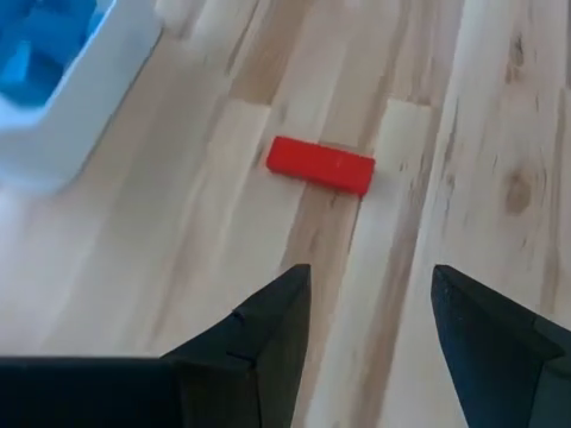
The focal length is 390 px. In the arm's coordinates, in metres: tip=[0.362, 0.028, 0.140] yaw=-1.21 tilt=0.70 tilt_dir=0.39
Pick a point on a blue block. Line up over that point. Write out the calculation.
Blue block: at (24, 76)
Spot straight below the gripper: (365, 327)
Gap right in the image ≈ -0.249 m
Gap up in the image ≈ 0.175 m
Image right, in the arm's axes = (cos(yaw), sin(yaw)) = (cos(-1.21), sin(-1.21)) = (0.353, -0.936)
Image up, in the arm's axes = (-sin(yaw), cos(yaw)) = (0.936, 0.353)
Move = gap right * image right + gap up * image up = -0.249 * (0.353, -0.936) + 0.175 * (0.936, 0.353) = (0.076, 0.295) m
Goal = tip + move = (0.362, 0.028) + (0.076, 0.295) = (0.438, 0.323) m
Length of the move = sqrt(0.076^2 + 0.295^2) = 0.305 m
Lined up to begin with (within 0.02 m)? 0.305 >= 0.02, so no
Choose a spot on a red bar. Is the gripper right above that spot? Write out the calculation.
Red bar: at (331, 167)
Spot straight below the gripper: (365, 327)
Gap right in the image ≈ -0.023 m
Gap up in the image ≈ 0.109 m
Image right, in the arm's axes = (cos(yaw), sin(yaw)) = (cos(-1.21), sin(-1.21)) = (0.353, -0.936)
Image up, in the arm's axes = (-sin(yaw), cos(yaw)) = (0.936, 0.353)
Move = gap right * image right + gap up * image up = -0.023 * (0.353, -0.936) + 0.109 * (0.936, 0.353) = (0.094, 0.060) m
Goal = tip + move = (0.362, 0.028) + (0.094, 0.060) = (0.456, 0.088) m
Length of the move = sqrt(0.094^2 + 0.060^2) = 0.112 m
Lined up (within 0.02 m)? 0.112 >= 0.02, so no
